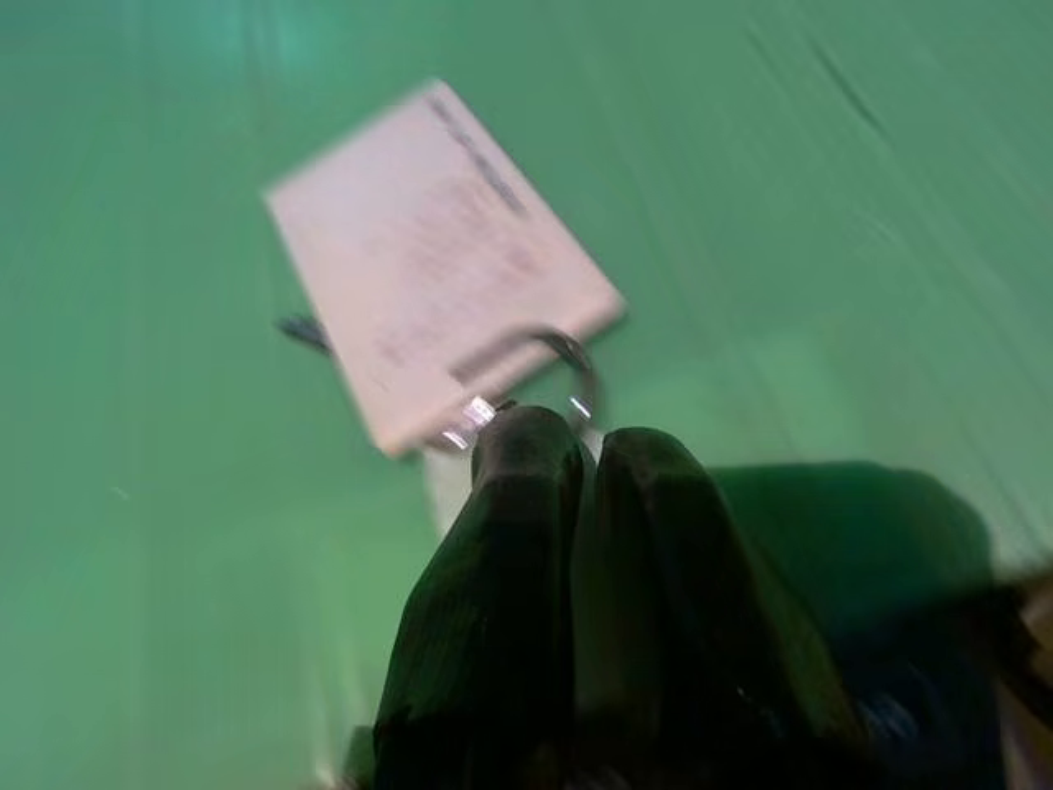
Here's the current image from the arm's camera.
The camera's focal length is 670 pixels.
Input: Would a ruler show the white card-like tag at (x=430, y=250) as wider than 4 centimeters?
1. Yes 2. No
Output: 1
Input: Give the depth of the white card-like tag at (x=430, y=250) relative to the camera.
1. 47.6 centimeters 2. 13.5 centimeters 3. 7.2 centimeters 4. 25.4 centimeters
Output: 2
